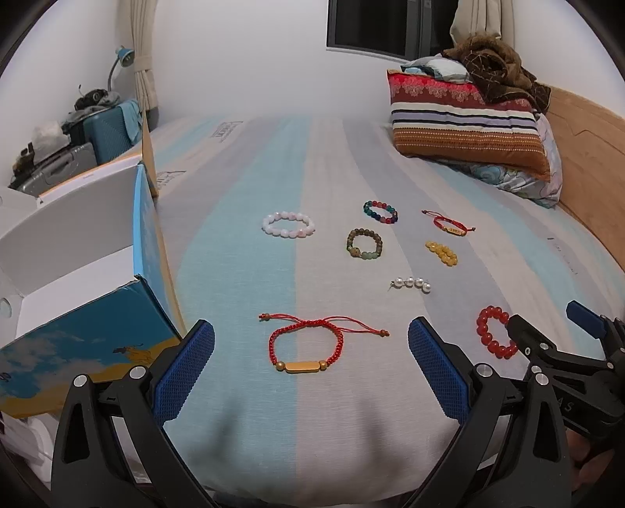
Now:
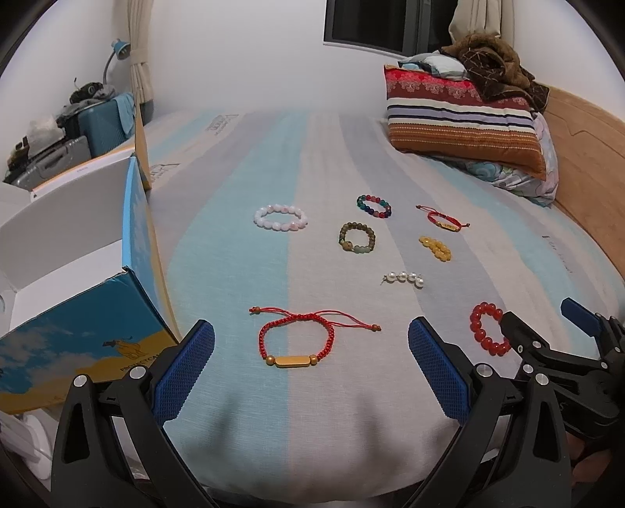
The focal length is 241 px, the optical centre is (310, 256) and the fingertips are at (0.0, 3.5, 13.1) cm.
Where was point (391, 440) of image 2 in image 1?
[396, 443]
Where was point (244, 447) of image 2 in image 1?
[252, 451]
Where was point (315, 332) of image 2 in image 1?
[324, 338]
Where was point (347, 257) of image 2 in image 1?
[352, 263]
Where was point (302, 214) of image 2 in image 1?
[310, 221]
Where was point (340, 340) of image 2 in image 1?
[348, 345]
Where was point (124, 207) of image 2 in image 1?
[133, 214]
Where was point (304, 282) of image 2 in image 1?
[309, 288]
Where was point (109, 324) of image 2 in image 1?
[120, 331]
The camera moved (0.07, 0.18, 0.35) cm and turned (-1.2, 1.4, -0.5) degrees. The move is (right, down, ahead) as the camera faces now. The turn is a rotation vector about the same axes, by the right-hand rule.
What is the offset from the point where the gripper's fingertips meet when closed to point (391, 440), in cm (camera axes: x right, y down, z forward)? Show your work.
Match in image 1: (396, 443)
Lens distortion: too large to triangulate
Depth ~ 14.0 cm
Right of the camera ~ 6.4 cm
Down from the camera ~ 14.4 cm
Offset = (right, down, depth) - fingertips = (6.4, 14.4, 14.0) - (0.0, 3.5, 13.1) = (6.4, 10.9, 0.9) cm
Between the fingers? no
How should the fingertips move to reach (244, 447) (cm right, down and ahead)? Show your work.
Match in image 1: (252, 451)
Lens distortion: too large to triangulate
Depth ~ 13.2 cm
Right of the camera ~ -4.9 cm
Down from the camera ~ 14.1 cm
Offset = (right, down, depth) - fingertips = (-4.9, 14.1, 13.2) - (0.0, 3.5, 13.1) = (-4.9, 10.6, 0.1) cm
Between the fingers? no
